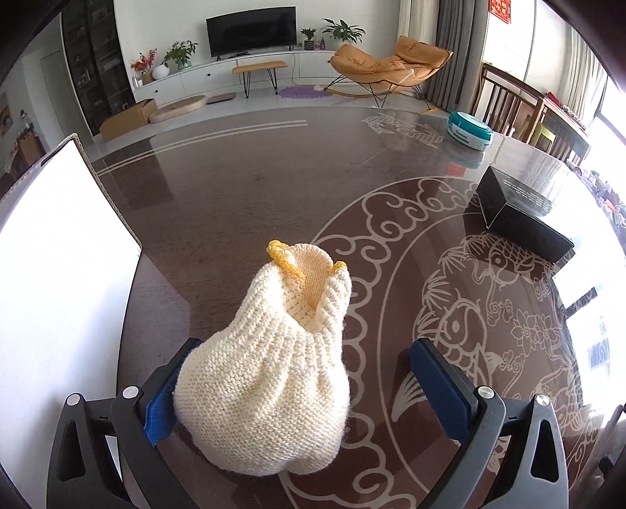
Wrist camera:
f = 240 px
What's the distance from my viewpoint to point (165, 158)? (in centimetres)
22.9 centimetres
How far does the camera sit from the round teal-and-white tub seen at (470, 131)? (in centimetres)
23.1 centimetres
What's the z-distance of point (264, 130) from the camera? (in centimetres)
24.6 centimetres
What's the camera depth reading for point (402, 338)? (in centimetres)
11.7 centimetres
